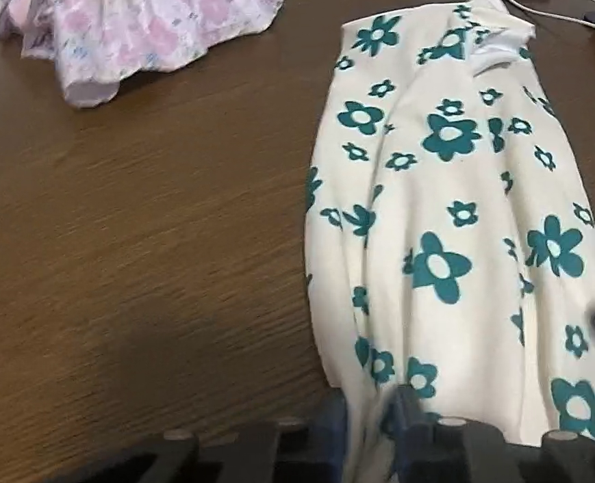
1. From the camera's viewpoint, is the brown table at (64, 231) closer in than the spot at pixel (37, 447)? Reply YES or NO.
NO
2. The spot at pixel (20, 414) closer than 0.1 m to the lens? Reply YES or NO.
NO
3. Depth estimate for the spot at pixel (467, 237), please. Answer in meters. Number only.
0.187
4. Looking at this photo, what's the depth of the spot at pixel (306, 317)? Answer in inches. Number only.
7.7
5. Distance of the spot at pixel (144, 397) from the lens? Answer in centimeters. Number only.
17.5
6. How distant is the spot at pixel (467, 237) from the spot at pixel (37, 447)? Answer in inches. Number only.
7.2
